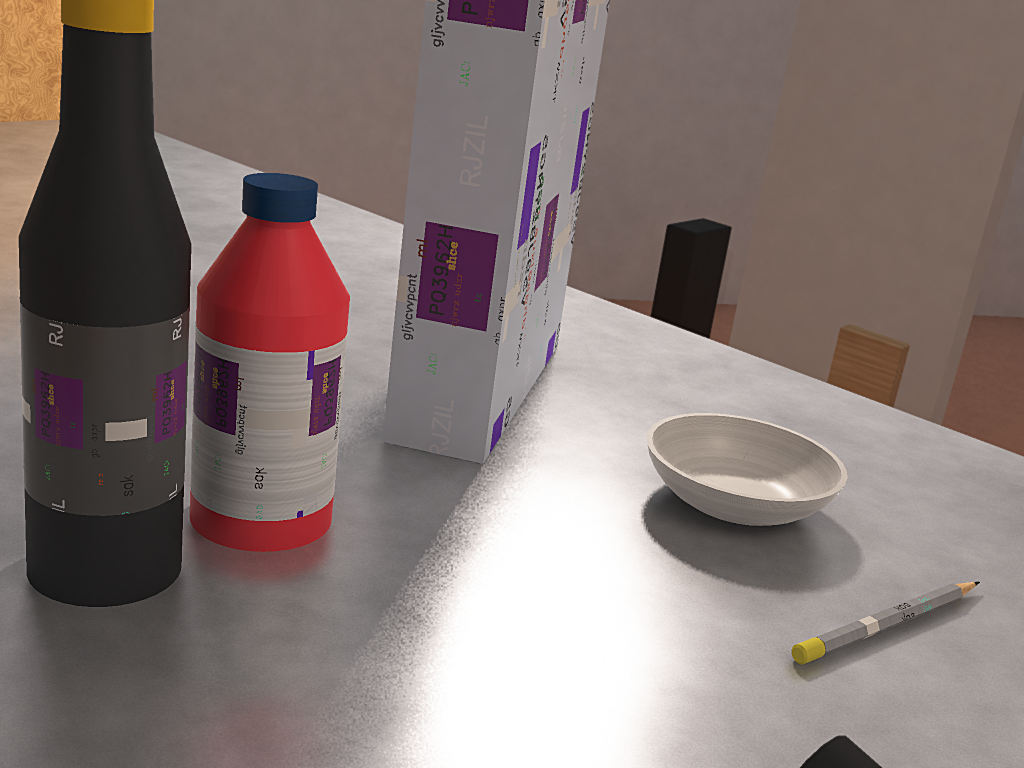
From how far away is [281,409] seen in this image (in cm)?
49.1

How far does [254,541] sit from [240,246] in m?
0.126

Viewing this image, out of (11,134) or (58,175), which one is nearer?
(58,175)

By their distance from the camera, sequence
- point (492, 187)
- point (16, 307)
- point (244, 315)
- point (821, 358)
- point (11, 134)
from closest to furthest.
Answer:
point (244, 315) → point (492, 187) → point (16, 307) → point (11, 134) → point (821, 358)

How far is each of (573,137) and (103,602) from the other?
37.9 cm

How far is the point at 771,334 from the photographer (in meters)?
2.772

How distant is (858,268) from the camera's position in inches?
102.23

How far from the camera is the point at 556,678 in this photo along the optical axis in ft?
1.497

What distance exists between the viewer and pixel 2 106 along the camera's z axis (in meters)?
1.228

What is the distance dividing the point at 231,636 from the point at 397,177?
3278 millimetres

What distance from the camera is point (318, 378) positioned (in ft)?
1.626

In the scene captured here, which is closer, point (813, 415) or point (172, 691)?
point (172, 691)

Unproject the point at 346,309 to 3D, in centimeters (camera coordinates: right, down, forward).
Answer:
(-6.9, -3.1, 50.1)

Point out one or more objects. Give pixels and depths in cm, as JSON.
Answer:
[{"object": "bowl", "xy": [744, 468], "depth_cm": 64.5}]

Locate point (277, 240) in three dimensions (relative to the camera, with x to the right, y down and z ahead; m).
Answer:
(-0.094, -0.058, 0.480)

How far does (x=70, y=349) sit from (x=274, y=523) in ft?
0.416

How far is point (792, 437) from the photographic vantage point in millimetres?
643

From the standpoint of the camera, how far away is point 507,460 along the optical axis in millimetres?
631
